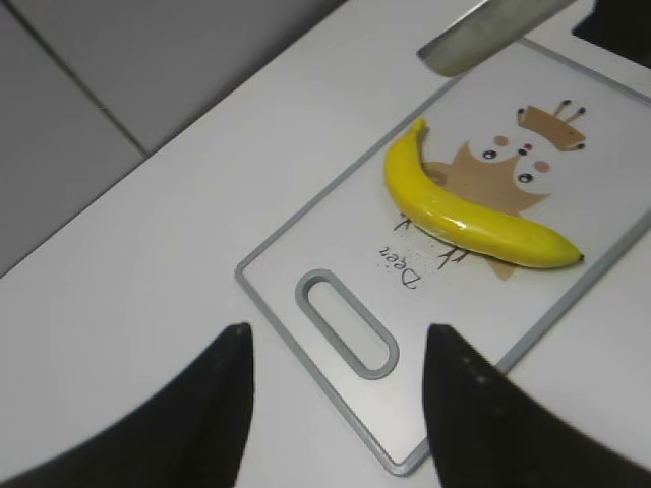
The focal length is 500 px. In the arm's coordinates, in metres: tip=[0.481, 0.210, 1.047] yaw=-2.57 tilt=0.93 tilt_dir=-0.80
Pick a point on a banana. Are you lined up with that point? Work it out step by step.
Banana: pixel (475, 228)
Spot straight below the gripper: (432, 475)
Gap right in the image ≈ 0.052 m
Gap up in the image ≈ 0.165 m
Image right, in the arm's axes = (cos(yaw), sin(yaw)) = (cos(-2.57), sin(-2.57)) = (-0.841, -0.541)
Image up, in the arm's axes = (-sin(yaw), cos(yaw)) = (0.541, -0.841)
Move = gap right * image right + gap up * image up = 0.052 * (-0.841, -0.541) + 0.165 * (0.541, -0.841) = (0.046, -0.167) m
Goal = tip + move = (0.481, 0.210) + (0.046, -0.167) = (0.527, 0.043) m
Distance to move = sqrt(0.046^2 + (-0.167)^2) = 0.173 m
Lined up (within 0.02 m)? 0.173 >= 0.02, so no
